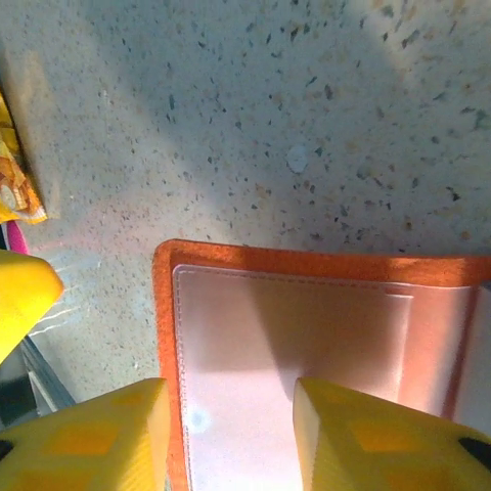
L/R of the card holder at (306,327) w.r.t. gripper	Right
